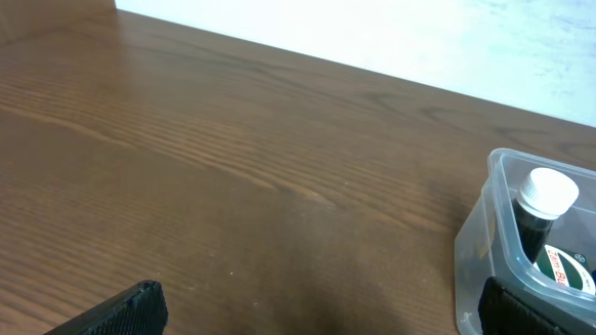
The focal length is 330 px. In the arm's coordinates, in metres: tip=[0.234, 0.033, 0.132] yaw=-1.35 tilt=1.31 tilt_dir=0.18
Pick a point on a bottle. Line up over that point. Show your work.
Bottle: at (548, 194)
Where the gripper would land: below the image
Offset right in the image ≈ 0.154 m
Offset up in the image ≈ 0.101 m
Image right, in the arm's axes = (cos(yaw), sin(yaw)) = (cos(-1.35), sin(-1.35)) = (0.219, -0.976)
Image up, in the arm's axes = (-sin(yaw), cos(yaw)) = (0.976, 0.219)
Move = offset right * image right + offset up * image up = 0.154 * (0.219, -0.976) + 0.101 * (0.976, 0.219) = (0.132, -0.128) m
New position = tip + move = (0.234, 0.033) + (0.132, -0.128) = (0.366, -0.095) m
Length of the move = sqrt(0.132^2 + (-0.128)^2) = 0.184 m
Already lined up (within 0.02 m)? 0.184 >= 0.02, so no
